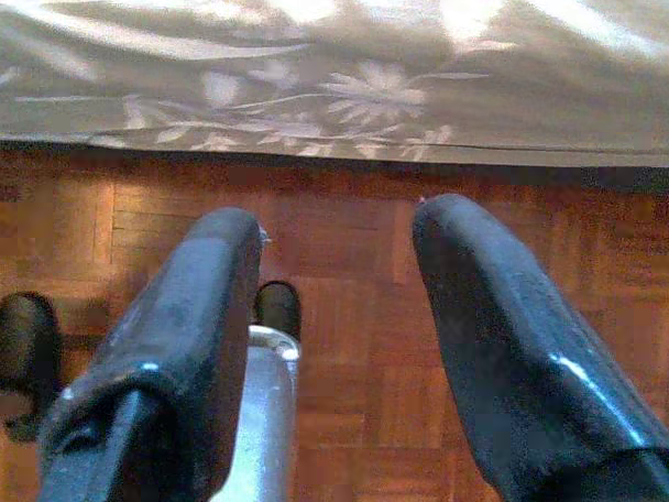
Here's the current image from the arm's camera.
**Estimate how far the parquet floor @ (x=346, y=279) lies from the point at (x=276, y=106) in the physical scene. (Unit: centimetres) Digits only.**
34.3

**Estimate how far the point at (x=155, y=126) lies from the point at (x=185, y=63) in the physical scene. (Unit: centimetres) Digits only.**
13.5

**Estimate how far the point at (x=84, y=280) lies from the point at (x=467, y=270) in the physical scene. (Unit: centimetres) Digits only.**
69.2

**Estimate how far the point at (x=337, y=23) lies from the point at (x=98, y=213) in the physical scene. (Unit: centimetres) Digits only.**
51.3

